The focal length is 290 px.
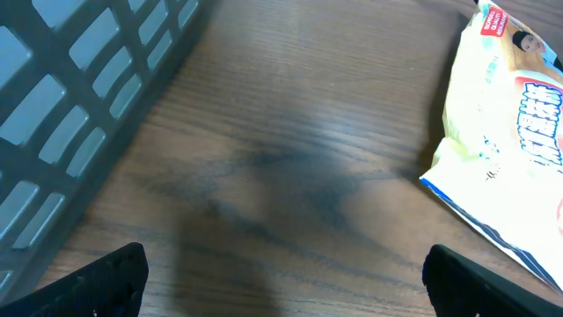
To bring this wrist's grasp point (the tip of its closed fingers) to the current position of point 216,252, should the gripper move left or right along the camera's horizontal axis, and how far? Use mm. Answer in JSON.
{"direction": "left", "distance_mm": 40}

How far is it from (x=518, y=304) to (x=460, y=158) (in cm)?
14.5

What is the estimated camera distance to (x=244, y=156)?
7.91 inches

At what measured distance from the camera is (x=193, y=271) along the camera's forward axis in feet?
0.561

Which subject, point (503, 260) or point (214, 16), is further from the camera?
point (214, 16)

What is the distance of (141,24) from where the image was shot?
15.2cm

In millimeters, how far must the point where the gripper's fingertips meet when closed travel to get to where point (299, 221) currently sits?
97

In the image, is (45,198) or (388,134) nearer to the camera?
(45,198)

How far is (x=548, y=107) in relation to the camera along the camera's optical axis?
0.690 ft

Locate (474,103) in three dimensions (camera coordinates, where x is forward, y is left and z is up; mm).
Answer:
(204, -138, 40)

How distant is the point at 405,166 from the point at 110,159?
0.677 feet

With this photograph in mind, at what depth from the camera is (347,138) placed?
0.218 metres

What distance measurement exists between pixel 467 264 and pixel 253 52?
20.9 centimetres

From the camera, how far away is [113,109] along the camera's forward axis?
16.4 cm

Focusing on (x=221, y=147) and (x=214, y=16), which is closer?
(x=221, y=147)

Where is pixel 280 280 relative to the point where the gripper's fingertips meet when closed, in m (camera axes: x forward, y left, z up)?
(0.081, 0.001, -0.041)

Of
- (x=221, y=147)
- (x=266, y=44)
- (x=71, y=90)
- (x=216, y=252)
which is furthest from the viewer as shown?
(x=266, y=44)

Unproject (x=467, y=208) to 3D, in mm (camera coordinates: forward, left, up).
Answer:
(181, -117, -31)

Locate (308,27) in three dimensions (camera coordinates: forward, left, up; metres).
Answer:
(0.252, -0.022, 0.116)

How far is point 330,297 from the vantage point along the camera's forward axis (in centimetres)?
17.7

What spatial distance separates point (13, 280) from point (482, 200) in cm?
26.4

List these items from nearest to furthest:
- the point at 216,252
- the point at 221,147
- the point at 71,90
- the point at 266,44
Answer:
the point at 71,90 → the point at 216,252 → the point at 221,147 → the point at 266,44

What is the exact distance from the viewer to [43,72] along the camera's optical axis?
105 mm

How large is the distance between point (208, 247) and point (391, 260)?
0.120m

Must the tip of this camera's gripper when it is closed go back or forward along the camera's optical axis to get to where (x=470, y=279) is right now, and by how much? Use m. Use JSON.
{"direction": "back", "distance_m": 0.024}

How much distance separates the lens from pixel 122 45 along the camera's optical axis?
14.5 cm

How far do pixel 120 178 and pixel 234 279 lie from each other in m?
0.097
